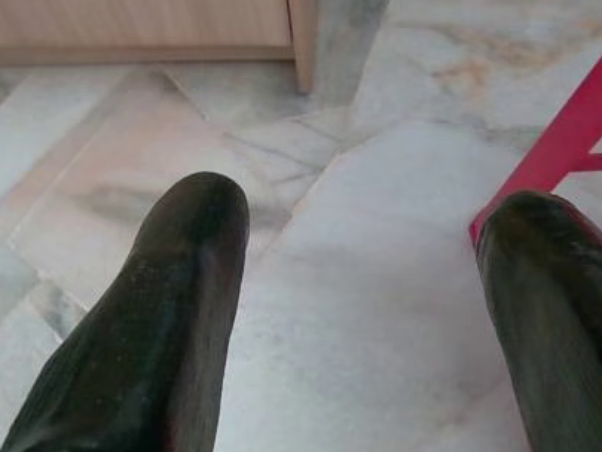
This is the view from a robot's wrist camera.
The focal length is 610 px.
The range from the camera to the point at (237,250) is four inches.
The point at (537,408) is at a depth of three inches.
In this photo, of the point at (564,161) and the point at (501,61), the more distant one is the point at (501,61).
